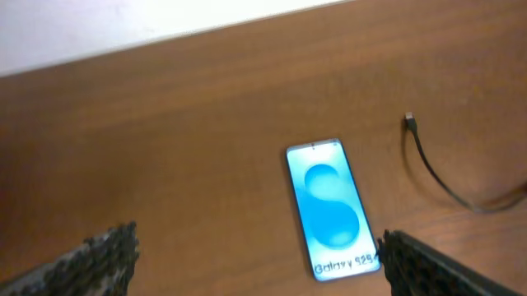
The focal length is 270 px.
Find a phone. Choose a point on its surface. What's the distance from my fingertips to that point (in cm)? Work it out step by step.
Where the fingertips would meet: at (261, 243), depth ≈ 9.5 cm
Phone: at (338, 233), depth ≈ 30.5 cm
Forward = object depth − fingertip depth = 30.5 − 9.5 = 21.0 cm
Right of the fingertips ≈ 8.6 cm
Down from the fingertips ≈ 6.3 cm
Straight-line distance = √(forward² + right² + down²) = √(21.0² + 8.6² + 6.3²) = 23.6 cm
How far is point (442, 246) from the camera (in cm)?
29.9
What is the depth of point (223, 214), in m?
0.331
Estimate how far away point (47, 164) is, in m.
0.379
